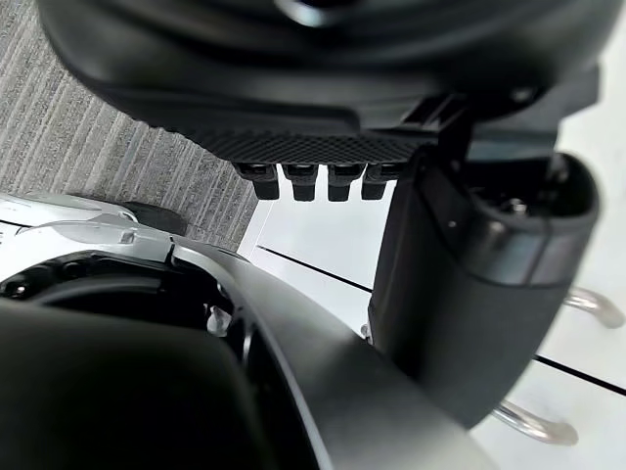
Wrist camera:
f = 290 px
Q1. The spot at column 255, row 171 vs the spot at column 320, row 322: how much deeper into the scene is the first? (in inches) Digits only.
A1. 1.8

Q2. What is the depth value of the spot at column 389, row 168? (in inches) Digits only.
A2. 4.0

Q3. I need the actual distance from the spot at column 295, row 144 to the spot at column 543, row 156, not the on-screen one. (in inches) Digits only.
A3. 2.1

Q4. The spot at column 233, row 363 is how far from the camera? (in inches) Digits only.
A4. 2.3

